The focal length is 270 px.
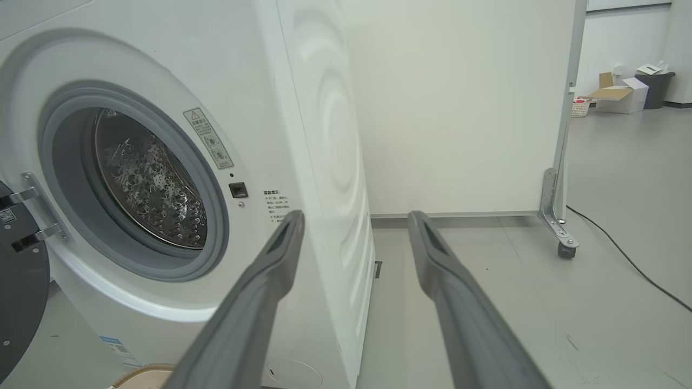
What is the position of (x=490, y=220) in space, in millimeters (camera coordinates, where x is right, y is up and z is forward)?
(583, -19, 1039)

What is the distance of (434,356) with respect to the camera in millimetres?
592

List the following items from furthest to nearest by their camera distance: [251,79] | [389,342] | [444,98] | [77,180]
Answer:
[444,98] → [389,342] → [77,180] → [251,79]

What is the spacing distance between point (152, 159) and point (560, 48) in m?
1.008

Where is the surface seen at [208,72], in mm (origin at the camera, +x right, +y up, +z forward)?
(-143, 152, 280)

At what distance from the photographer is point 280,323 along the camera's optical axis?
445mm

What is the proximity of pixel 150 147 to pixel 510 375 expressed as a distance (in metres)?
0.550

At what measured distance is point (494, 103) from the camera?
0.779 metres

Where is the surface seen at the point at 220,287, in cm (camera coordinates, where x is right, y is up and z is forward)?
(-21.1, -12.4, 45.7)

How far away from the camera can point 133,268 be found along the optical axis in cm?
47.9

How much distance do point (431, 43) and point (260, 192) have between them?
2.343ft

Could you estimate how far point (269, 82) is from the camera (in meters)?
0.273

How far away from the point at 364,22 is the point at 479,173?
589 mm

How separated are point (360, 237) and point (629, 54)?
3443mm

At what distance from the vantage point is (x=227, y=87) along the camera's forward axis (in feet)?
0.927

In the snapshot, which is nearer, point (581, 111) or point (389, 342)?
point (389, 342)

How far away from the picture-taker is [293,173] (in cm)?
31.1

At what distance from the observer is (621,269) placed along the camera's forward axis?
2.322ft

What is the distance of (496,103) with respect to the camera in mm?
779

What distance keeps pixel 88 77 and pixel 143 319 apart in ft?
1.420

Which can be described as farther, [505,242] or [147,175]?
[505,242]

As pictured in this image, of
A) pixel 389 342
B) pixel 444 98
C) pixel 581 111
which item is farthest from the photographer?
pixel 581 111

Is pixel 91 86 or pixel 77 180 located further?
pixel 77 180
